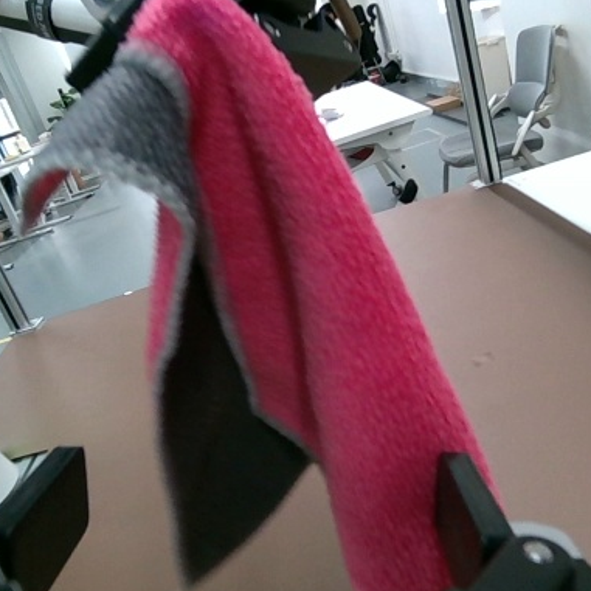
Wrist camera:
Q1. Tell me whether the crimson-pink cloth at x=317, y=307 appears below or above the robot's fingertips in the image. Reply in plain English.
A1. In the image, the crimson-pink cloth at x=317, y=307 is above the robot's fingertips.

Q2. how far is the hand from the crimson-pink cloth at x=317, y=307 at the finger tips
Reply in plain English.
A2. roughly 5 cm

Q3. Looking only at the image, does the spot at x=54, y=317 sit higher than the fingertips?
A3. yes

